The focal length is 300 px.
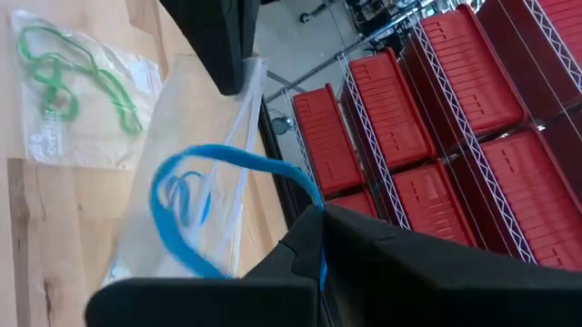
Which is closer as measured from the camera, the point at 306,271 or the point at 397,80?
the point at 306,271

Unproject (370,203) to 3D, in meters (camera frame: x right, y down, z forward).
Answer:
(0.360, 0.179, 1.361)

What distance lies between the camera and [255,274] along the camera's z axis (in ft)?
0.198

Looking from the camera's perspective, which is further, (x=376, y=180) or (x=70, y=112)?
(x=376, y=180)

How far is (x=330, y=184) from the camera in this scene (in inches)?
55.49

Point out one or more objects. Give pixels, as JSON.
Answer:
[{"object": "blue rubber band", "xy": [195, 195]}]

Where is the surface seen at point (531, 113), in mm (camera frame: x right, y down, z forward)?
(864, -185, 1054)

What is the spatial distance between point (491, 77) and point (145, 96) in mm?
1223

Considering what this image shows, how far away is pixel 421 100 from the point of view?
127.7 cm

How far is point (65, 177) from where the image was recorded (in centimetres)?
26.1

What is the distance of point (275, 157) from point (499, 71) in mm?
1057

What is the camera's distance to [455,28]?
1196 millimetres

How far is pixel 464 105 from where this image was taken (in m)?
1.088

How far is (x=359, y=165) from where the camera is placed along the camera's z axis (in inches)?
55.32

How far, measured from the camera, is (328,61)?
1.396 m

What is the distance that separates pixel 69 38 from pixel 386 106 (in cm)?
118.3

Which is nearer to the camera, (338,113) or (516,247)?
(516,247)

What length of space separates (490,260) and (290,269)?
1.45 inches
